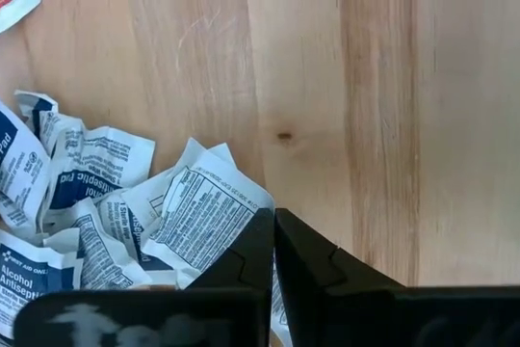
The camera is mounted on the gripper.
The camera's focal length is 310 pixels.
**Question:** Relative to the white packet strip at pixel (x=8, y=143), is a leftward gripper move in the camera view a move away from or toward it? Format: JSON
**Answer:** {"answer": "toward"}

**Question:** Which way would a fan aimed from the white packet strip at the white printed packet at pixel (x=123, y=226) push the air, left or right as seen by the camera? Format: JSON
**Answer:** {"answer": "right"}

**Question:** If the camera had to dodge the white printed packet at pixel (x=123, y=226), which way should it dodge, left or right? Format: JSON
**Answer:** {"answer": "right"}

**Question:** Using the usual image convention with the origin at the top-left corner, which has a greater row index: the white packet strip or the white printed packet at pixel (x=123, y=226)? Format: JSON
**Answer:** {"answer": "the white printed packet"}

